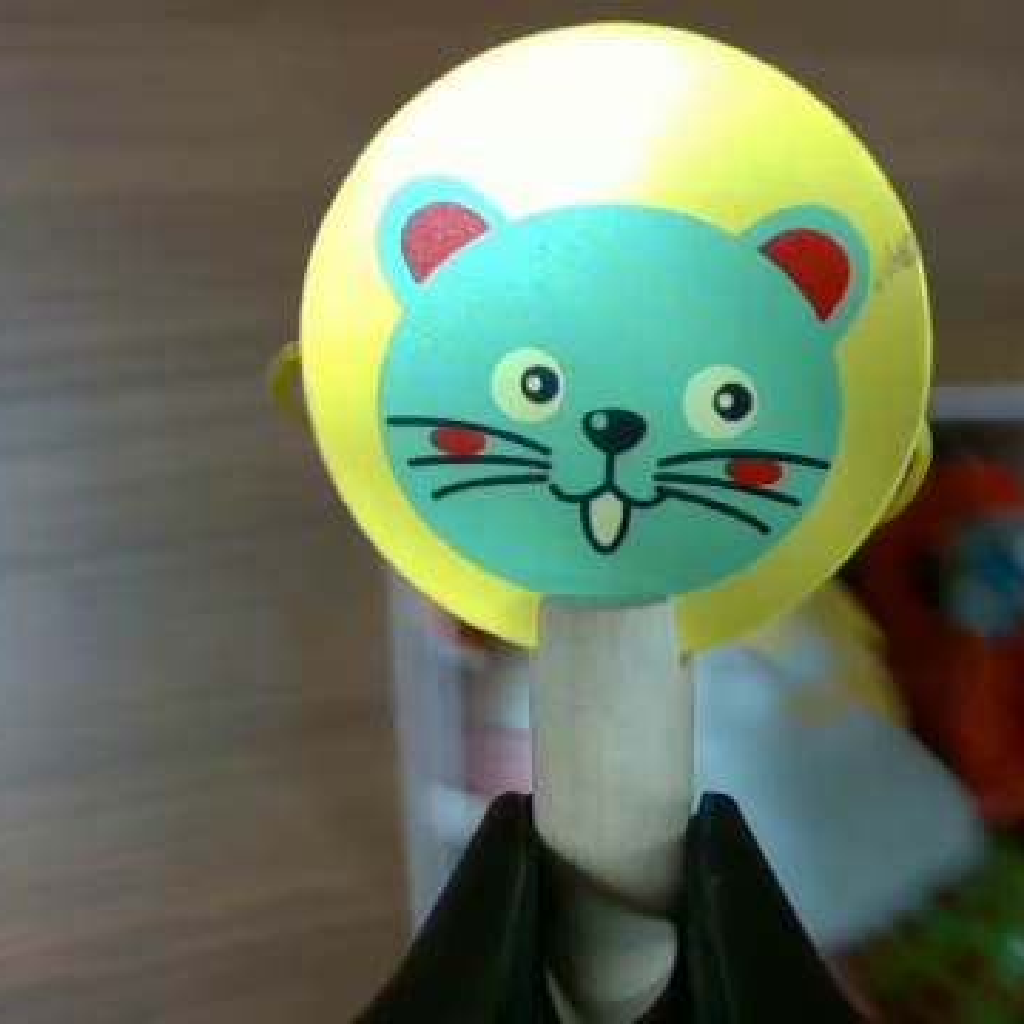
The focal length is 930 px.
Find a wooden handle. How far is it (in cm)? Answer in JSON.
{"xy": [610, 681], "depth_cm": 7.9}
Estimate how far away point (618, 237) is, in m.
0.072
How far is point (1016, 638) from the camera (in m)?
0.234
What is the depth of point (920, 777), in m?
0.228
